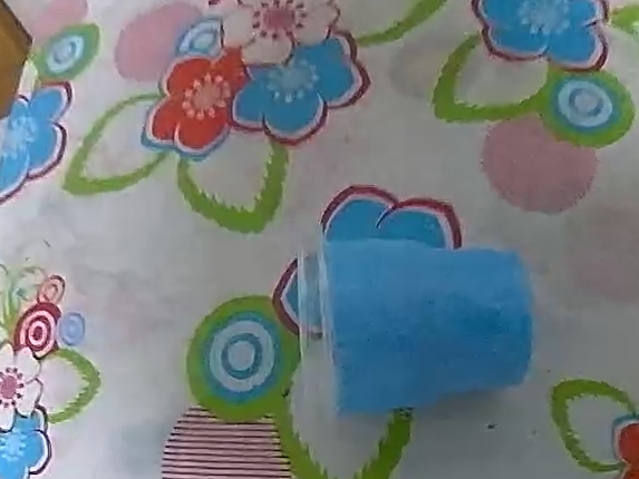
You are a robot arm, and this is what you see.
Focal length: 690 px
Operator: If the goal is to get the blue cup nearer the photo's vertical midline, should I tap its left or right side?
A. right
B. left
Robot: A
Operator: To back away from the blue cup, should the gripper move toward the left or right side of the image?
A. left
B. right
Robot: A
